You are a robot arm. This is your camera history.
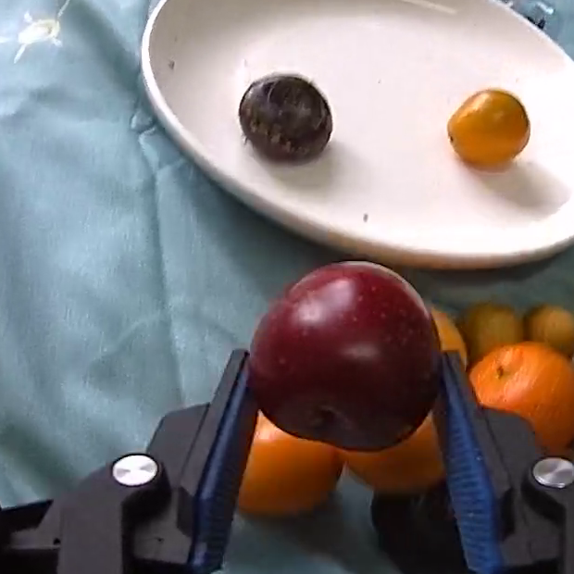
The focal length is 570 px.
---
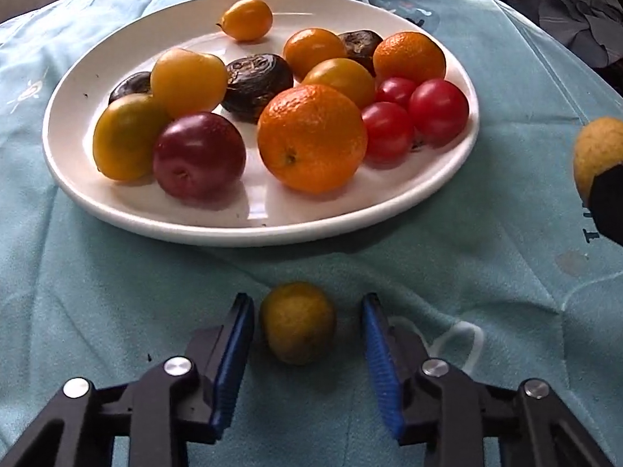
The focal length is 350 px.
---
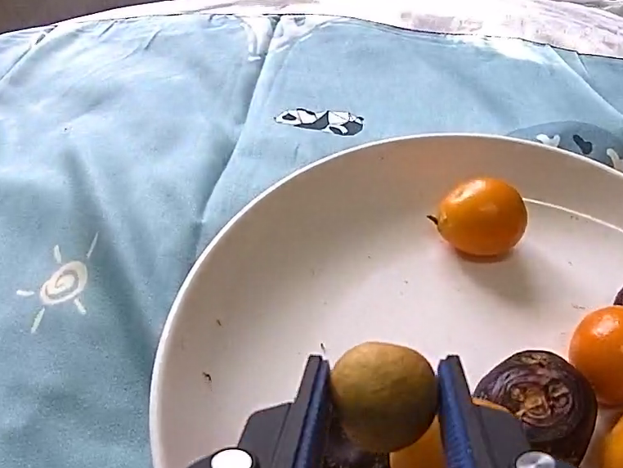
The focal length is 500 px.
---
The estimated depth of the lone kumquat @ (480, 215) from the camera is 209 millimetres.
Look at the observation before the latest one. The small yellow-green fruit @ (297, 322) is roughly 25 millimetres across.
